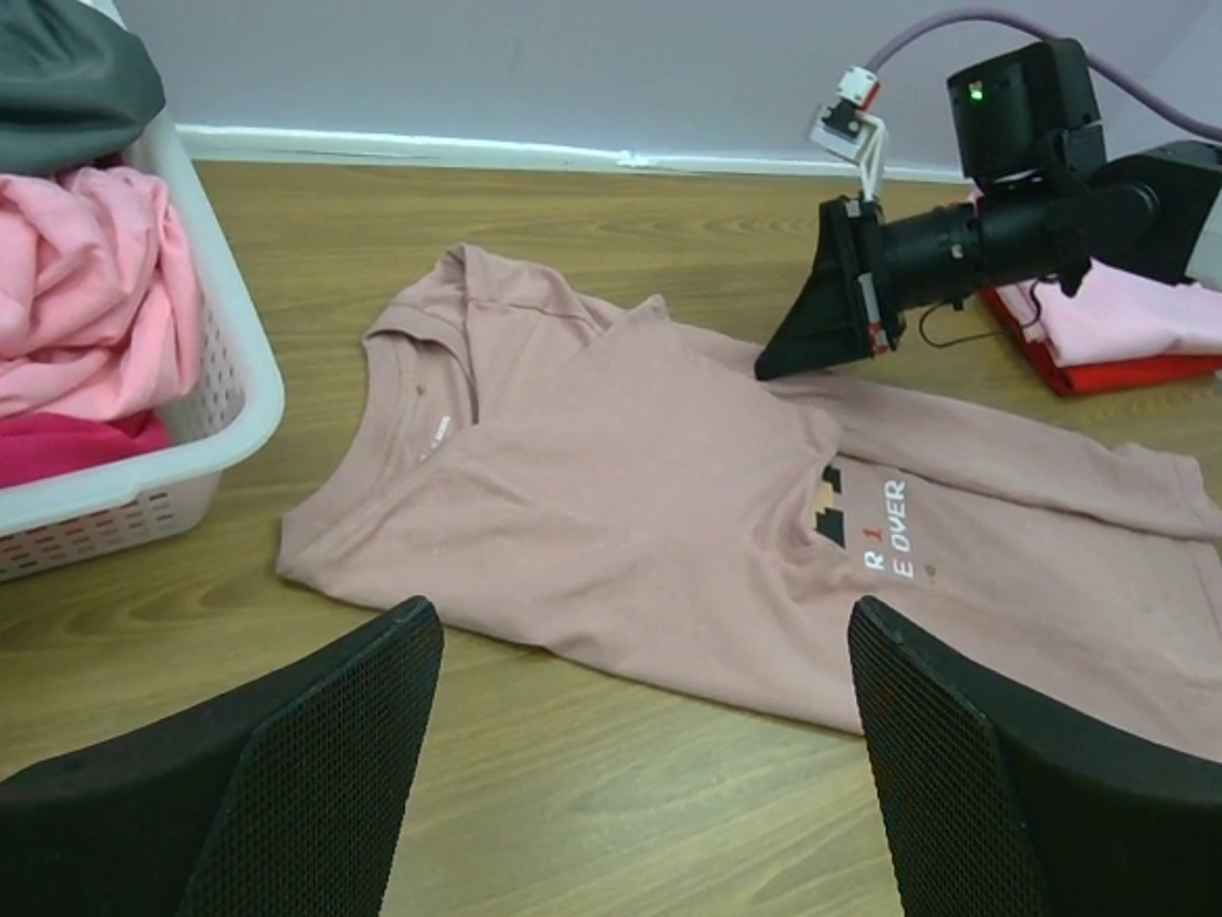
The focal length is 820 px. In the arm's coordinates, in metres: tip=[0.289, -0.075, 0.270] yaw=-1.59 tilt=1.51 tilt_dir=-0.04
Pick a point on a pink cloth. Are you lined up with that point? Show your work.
Pink cloth: at (99, 287)
Going straight down, the gripper lands at: (475, 893)
Gap right in the picture ≈ -0.187 m
Gap up in the picture ≈ 0.186 m
Picture right, in the arm's axes = (cos(yaw), sin(yaw)) = (cos(-1.59), sin(-1.59)) = (-0.019, -1.000)
Picture up, in the arm's axes = (-sin(yaw), cos(yaw)) = (1.000, -0.019)
Move = gap right × picture right + gap up × picture up = -0.187 × (-0.019, -1.000) + 0.186 × (1.000, -0.019) = (0.190, 0.183) m
Goal = tip + move = (0.289, -0.075) + (0.190, 0.183) = (0.479, 0.108) m
Length of the move = √(0.190² + 0.183²) = 0.264 m
Lined up (within 0.02 m)? 0.264 ≥ 0.02, so no
